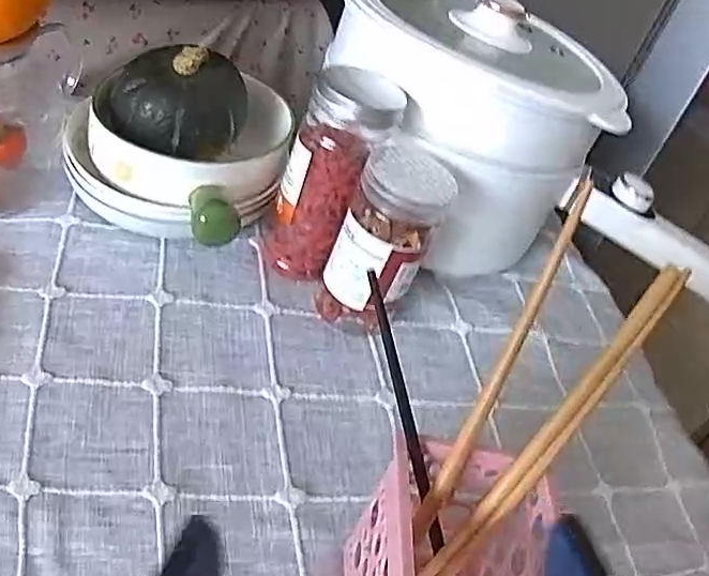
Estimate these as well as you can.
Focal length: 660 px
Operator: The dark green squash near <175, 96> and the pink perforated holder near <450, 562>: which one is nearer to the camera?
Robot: the pink perforated holder
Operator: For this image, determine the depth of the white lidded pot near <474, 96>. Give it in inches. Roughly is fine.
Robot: 16 inches
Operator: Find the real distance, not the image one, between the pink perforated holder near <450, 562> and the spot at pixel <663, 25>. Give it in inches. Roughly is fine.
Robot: 22 inches
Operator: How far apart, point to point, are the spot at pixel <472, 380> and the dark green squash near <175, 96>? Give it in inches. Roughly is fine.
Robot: 11 inches
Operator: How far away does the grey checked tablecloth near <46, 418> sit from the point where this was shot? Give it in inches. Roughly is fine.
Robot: 13 inches
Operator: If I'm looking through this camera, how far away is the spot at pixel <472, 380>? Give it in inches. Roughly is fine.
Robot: 18 inches
